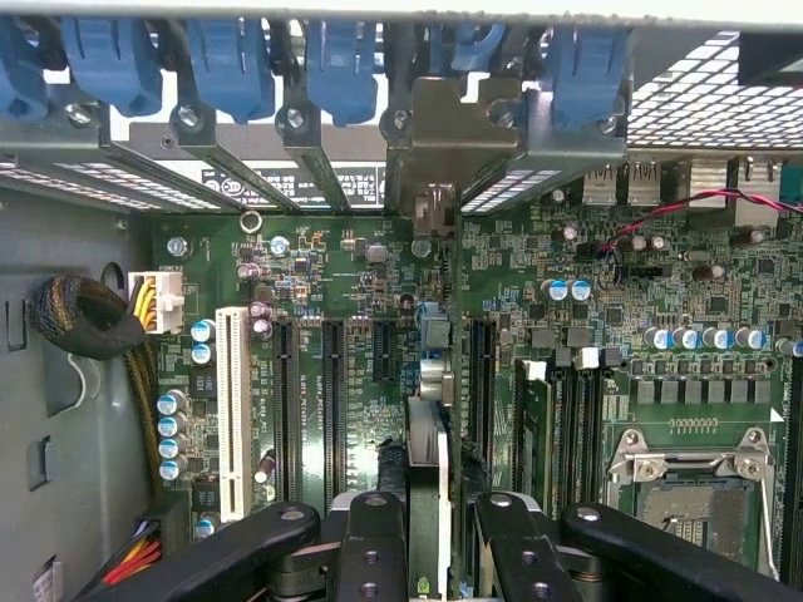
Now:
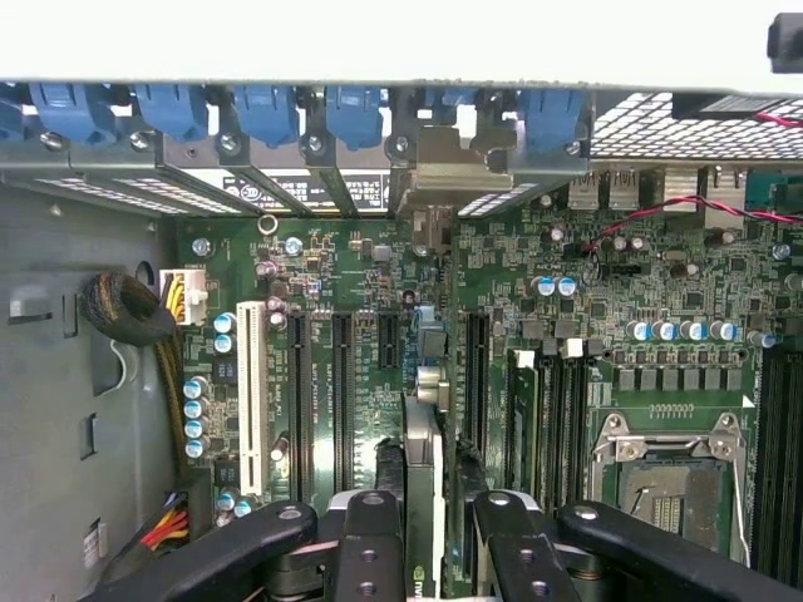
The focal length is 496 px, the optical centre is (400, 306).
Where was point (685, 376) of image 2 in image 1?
[709, 388]
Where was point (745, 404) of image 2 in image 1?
[774, 418]
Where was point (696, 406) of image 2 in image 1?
[721, 421]
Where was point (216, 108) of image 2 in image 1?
[173, 75]
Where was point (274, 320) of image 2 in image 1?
[258, 328]
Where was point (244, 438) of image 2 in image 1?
[224, 458]
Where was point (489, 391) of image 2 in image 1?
[496, 405]
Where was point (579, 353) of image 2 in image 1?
[594, 363]
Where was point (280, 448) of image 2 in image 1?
[265, 469]
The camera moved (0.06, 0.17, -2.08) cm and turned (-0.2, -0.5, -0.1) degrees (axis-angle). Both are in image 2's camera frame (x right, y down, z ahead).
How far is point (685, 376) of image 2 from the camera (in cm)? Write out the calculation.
Same point in image 1: (709, 388)
Lens distortion: small
Without the rotation = (709, 388) rotated by (0.2, 0.5, 0.1) degrees = (715, 387)
Disparity in x = 715 − 685 = 30 px
Pixels from centre = 715 − 400 = 315 px
Depth = (focal length × move right − pixels from centre × move ahead) ÷ disparity = (496 × 0.06 − 315 × (-2.08)) ÷ 30 = (29.76 − (-655.2)) ÷ 30 = 684.96 ÷ 30 = 22.8 cm
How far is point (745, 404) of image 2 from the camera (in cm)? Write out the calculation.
Same point in image 1: (774, 418)
Lens distortion: small
Without the rotation = (774, 418) rotated by (0.2, 0.5, 0.1) degrees = (780, 418)
Disparity in x = 780 − 745 = 35 px
Pixels from centre = 780 − 400 = 380 px
Depth = (focal length × move right − pixels from centre × move ahead) ÷ disparity = (496 × 0.06 − 380 × (-2.08)) ÷ 35 = (29.76 − (-790.4)) ÷ 35 = 820.16 ÷ 35 = 23.4 cm
